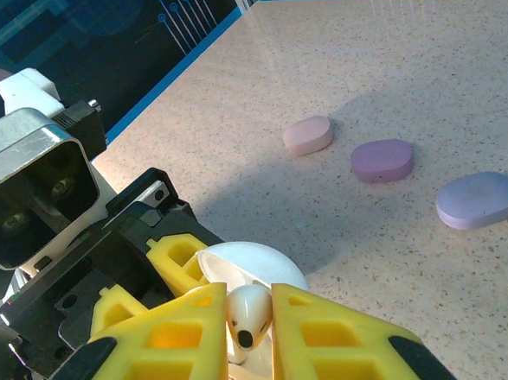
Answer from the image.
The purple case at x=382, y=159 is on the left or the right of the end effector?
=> right
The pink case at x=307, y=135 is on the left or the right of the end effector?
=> right
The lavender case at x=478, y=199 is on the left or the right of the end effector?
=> right
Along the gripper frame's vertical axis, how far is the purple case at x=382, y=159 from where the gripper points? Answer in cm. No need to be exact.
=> down by 6
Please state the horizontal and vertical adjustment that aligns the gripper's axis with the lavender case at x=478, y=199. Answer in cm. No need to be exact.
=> right by 19, down by 6
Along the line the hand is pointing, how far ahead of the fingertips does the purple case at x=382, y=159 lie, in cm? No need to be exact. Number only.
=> 24
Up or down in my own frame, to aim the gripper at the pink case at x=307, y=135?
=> down
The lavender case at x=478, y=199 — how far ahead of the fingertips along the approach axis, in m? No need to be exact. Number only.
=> 0.17
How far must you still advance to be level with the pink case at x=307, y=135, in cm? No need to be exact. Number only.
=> 31
